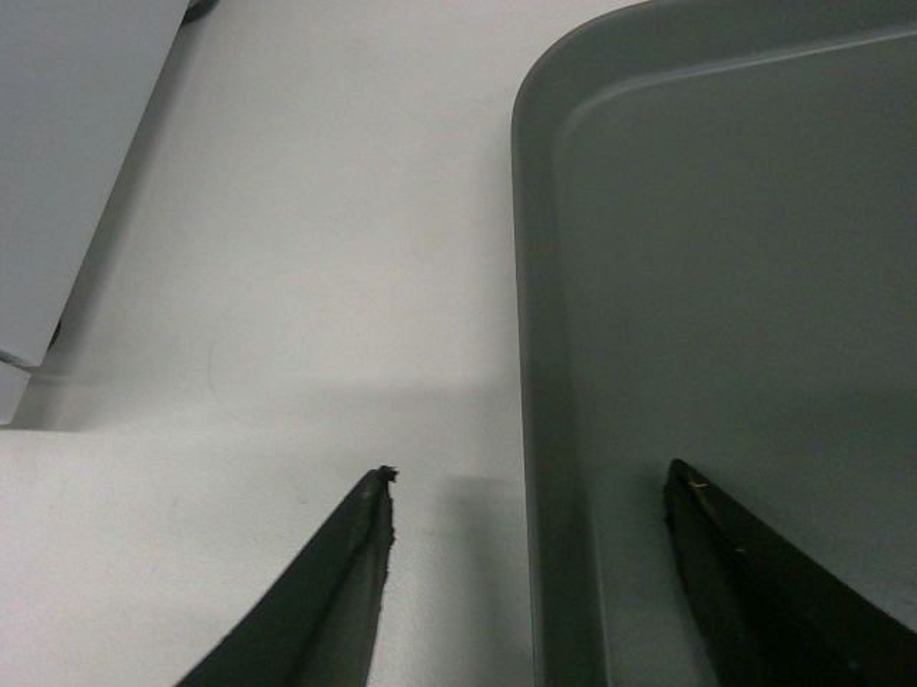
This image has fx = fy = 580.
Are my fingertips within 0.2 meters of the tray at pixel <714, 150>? Yes
